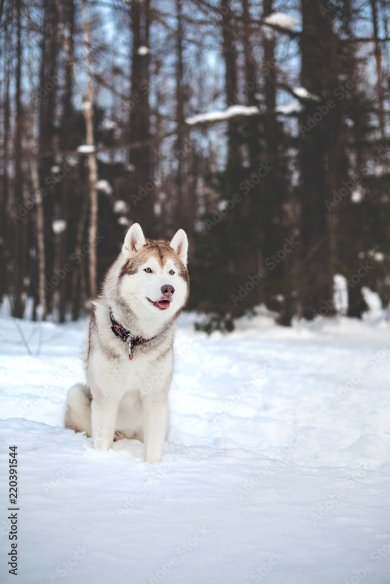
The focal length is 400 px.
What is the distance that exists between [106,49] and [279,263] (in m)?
5.91

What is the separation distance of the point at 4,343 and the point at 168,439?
179 inches

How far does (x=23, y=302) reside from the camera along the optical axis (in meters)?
12.4

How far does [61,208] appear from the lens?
14961mm

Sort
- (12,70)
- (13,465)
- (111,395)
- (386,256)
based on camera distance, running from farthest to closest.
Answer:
(12,70), (386,256), (111,395), (13,465)

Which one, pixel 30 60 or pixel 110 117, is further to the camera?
pixel 110 117

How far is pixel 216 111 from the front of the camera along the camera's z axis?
9.52m

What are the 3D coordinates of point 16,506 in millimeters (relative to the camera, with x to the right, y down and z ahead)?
(-853, 1021, 1922)

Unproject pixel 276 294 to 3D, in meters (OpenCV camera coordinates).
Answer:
(1.89, 0.06, 9.39)

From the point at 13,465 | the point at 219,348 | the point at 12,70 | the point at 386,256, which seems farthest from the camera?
the point at 12,70

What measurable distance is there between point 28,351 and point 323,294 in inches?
276

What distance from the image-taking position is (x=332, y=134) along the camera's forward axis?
32.0ft

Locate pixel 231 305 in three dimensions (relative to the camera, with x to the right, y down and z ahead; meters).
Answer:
(0.84, 0.32, 9.34)

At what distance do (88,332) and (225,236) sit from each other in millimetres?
6671

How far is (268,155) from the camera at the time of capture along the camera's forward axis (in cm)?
1012

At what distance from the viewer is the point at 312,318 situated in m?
10.4

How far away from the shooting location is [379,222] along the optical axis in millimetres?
9164

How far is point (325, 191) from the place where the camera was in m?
9.88

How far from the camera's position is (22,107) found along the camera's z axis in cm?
1380

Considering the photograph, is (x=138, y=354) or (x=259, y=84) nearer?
(x=138, y=354)

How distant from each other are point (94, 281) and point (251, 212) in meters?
4.94

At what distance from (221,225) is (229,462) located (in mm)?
7380

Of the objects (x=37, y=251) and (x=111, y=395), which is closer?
(x=111, y=395)
